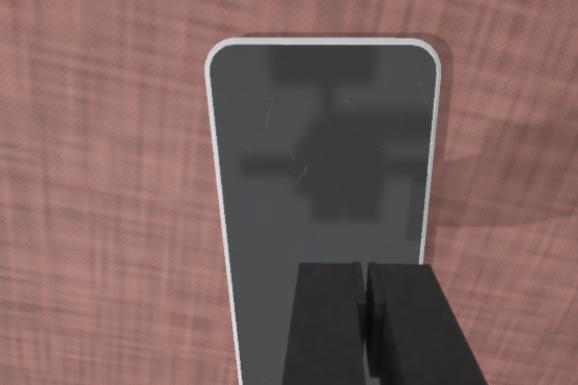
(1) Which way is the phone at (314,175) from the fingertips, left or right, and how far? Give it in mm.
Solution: Left 14 mm
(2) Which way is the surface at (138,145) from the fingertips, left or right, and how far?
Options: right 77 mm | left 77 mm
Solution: left 77 mm
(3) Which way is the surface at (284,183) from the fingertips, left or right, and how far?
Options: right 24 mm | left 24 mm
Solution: left 24 mm
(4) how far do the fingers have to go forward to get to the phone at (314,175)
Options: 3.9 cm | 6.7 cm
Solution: 3.9 cm
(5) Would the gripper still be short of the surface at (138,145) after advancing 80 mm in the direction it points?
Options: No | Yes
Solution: No
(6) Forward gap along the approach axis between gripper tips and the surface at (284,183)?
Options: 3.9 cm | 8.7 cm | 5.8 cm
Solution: 3.9 cm
